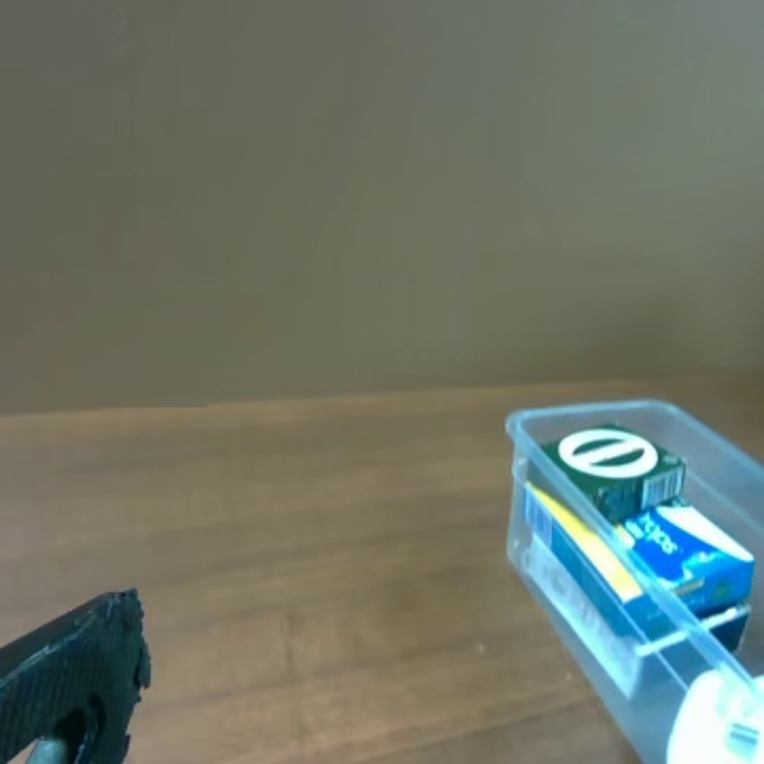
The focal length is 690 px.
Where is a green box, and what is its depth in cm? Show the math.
Location: (622, 470)
Endpoints: (587, 429), (658, 504)
Size in pixels = √((658 − 587)² + (504 − 429)²) = 103 px
True size ≈ 6.2 cm
Distance = focal length × true size / size in pixels = 690 × 6.2 / 103 = 41.5 cm
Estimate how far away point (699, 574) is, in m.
0.349
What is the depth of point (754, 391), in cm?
78.6
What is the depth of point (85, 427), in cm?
55.3
